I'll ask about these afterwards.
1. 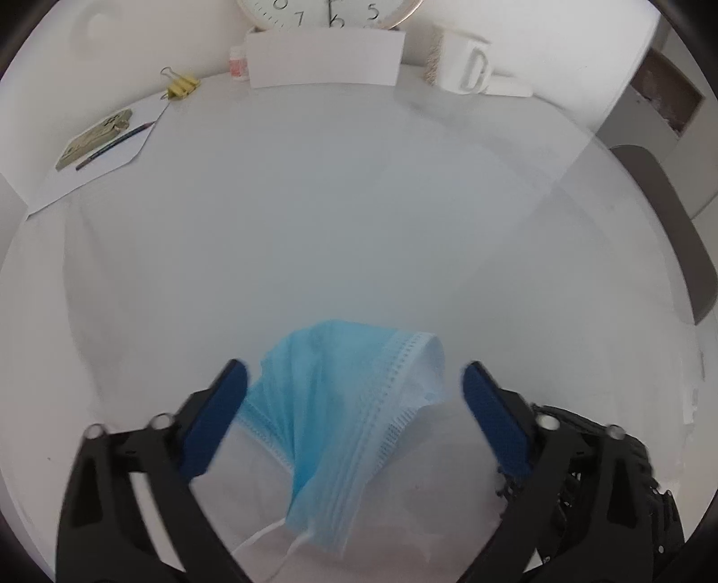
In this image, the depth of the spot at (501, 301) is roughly seventeen centimetres.
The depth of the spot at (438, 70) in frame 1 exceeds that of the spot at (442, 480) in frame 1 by thirteen centimetres.
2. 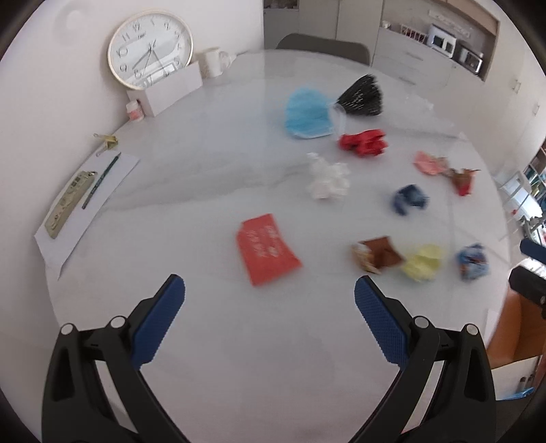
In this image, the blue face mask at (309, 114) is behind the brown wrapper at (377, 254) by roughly ten centimetres.
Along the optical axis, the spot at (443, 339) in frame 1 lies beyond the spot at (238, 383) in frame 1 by six centimetres.
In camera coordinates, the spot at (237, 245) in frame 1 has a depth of seventeen centimetres.
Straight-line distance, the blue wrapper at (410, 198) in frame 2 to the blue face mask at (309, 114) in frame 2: twenty-two centimetres.
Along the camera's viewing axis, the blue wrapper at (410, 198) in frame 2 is twenty-seven centimetres out.
